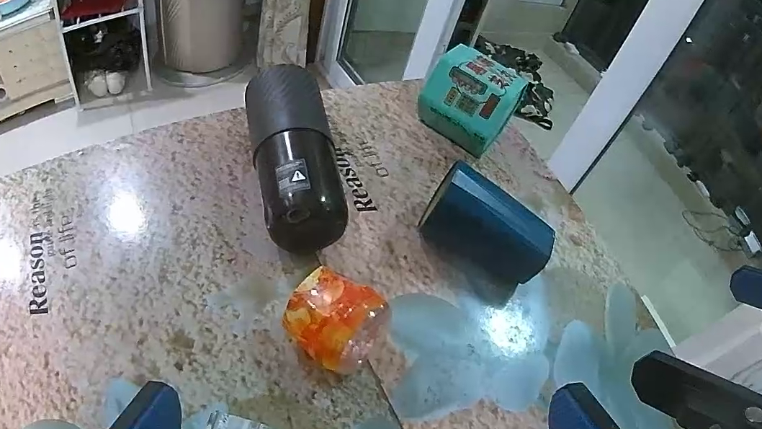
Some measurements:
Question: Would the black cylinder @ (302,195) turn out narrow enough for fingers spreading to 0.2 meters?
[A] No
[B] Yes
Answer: [B] Yes

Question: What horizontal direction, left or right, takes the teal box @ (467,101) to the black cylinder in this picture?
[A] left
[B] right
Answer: [A] left

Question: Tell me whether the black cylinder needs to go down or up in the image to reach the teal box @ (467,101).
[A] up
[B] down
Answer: [A] up

